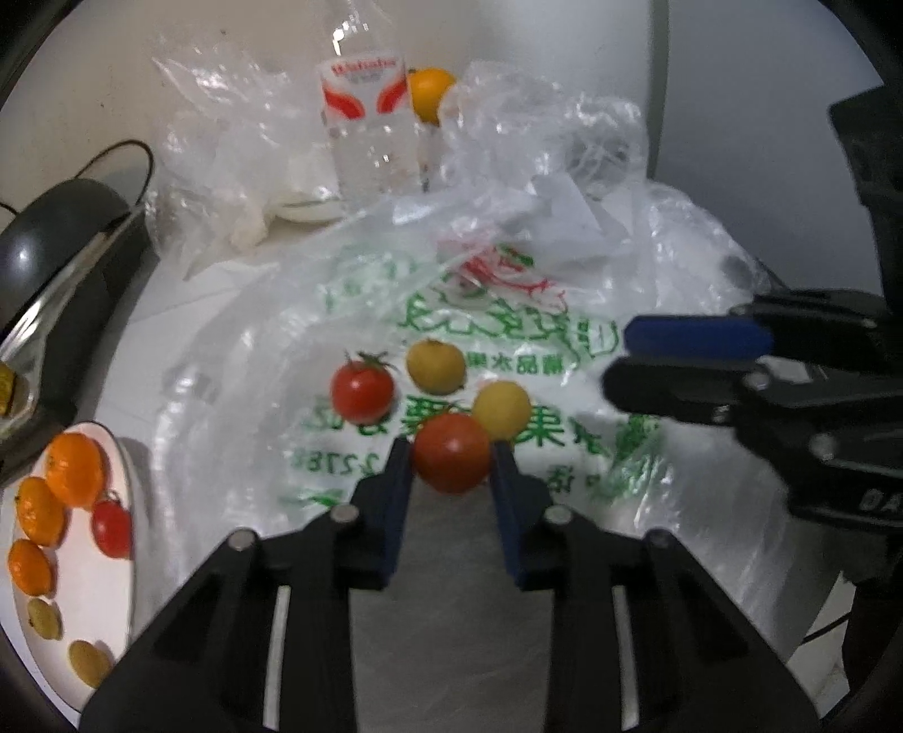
Where would the yellow fruits be in the camera's coordinate system (x forward, y right, z down)? Give x, y, z in centimeters. [14.9, -0.5, 0.1]
